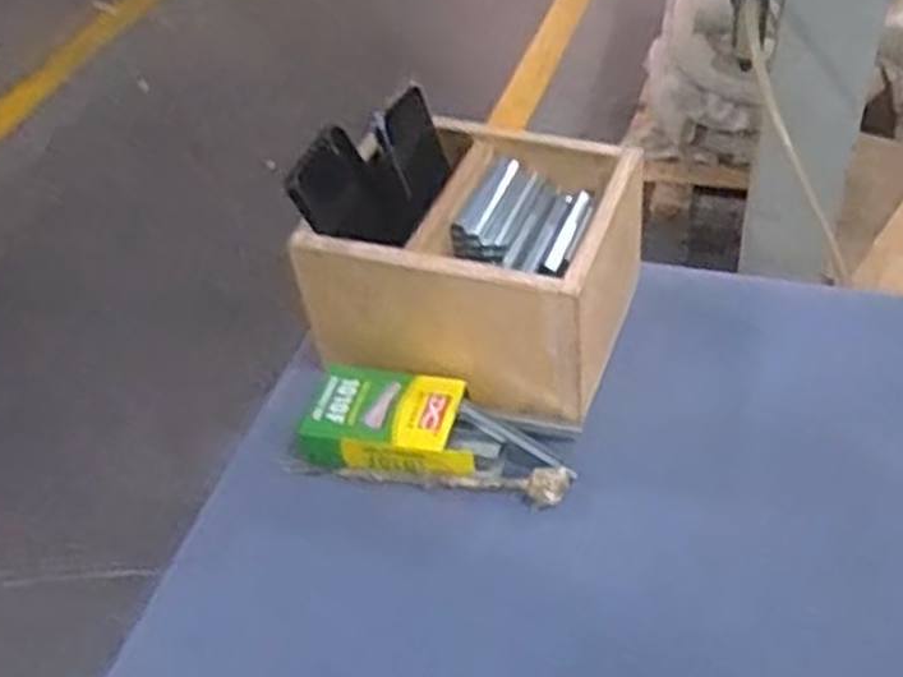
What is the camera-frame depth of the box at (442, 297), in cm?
78.0
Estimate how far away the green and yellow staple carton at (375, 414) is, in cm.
73.3
